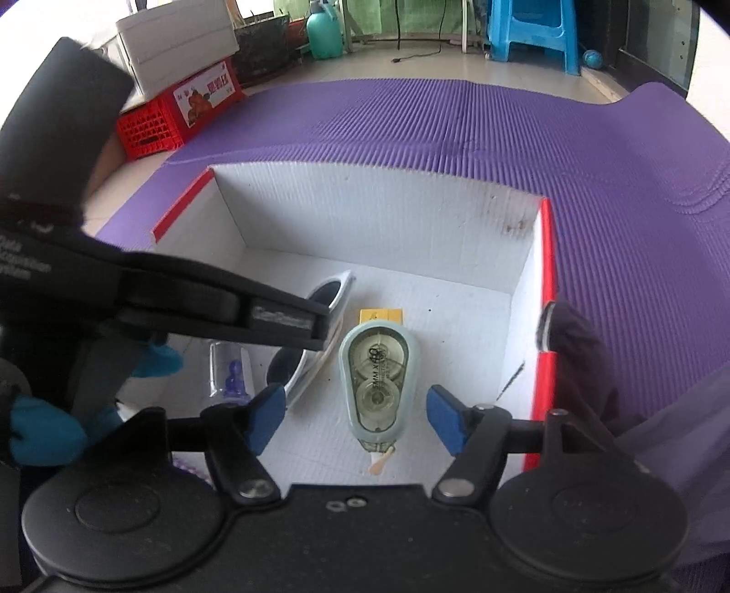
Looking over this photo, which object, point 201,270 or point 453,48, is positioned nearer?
point 201,270

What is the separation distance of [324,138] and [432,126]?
0.637ft

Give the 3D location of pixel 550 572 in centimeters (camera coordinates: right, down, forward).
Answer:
(2.8, 3.9, 3.3)

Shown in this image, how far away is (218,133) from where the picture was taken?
0.668 m

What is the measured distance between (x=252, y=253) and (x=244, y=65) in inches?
40.10

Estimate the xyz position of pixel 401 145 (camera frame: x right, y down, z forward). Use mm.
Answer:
(69, -263, 494)

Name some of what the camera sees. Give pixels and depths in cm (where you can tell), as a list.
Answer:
- red crate [177, 113]: 64.7 cm
- blue stool [532, 32]
- pale green correction tape dispenser [378, 379]: 20.9 cm
- sunglasses [285, 366]: 26.1 cm
- small yellow box [381, 315]: 24.9 cm

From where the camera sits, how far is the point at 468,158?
1.497ft

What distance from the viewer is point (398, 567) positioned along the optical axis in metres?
0.039

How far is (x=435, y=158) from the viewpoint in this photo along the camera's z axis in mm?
461

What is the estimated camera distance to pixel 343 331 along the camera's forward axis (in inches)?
11.28

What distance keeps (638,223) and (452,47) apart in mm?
1185

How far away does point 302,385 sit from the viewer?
0.254 metres

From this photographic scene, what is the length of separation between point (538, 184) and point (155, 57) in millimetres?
835

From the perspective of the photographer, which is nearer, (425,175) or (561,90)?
(425,175)

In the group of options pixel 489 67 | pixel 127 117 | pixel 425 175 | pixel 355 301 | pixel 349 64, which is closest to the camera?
pixel 425 175

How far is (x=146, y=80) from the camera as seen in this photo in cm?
52.1

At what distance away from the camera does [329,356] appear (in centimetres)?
27.4
